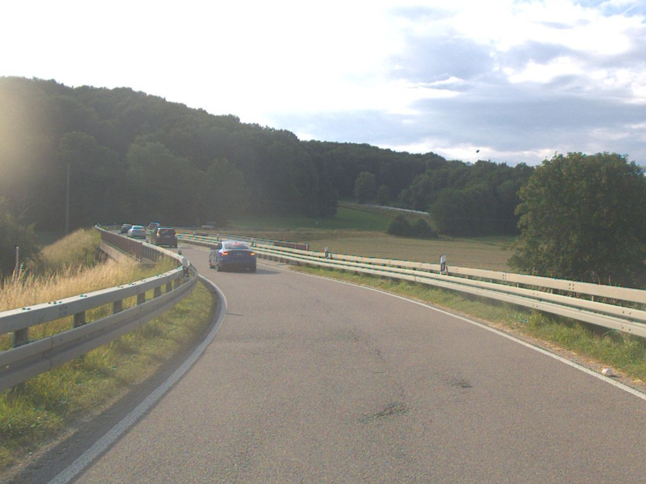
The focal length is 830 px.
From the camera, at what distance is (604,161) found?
172 feet

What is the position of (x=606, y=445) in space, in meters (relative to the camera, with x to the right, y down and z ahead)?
(2.16, 1.49, 6.17)

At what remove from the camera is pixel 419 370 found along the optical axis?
10223mm

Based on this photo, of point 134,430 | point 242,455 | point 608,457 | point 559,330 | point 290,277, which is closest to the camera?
point 608,457

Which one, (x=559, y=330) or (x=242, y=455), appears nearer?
(x=242, y=455)

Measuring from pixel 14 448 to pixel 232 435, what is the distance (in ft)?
5.47

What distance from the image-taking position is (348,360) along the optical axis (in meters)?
11.2

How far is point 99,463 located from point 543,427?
3536mm

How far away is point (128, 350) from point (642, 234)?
45.9 m

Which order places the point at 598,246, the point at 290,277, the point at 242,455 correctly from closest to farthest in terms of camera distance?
the point at 242,455, the point at 290,277, the point at 598,246

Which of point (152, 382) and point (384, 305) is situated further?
point (384, 305)

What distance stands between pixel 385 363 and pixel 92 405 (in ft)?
13.2

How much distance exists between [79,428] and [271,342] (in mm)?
6212

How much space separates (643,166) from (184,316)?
42.2 metres

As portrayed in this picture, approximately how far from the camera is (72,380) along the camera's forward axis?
9.09 metres

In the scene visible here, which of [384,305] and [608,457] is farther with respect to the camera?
[384,305]

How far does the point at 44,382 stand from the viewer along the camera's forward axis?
27.3ft

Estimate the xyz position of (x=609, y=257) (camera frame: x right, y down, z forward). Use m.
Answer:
(18.51, 0.96, 52.20)

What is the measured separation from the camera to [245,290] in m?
27.8

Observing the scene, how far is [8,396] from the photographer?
7.82 m

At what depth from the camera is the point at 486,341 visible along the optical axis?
42.9 ft

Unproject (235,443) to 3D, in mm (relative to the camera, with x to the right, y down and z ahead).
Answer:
(-695, 1541, 6713)

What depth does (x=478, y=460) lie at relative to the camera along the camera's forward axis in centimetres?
585
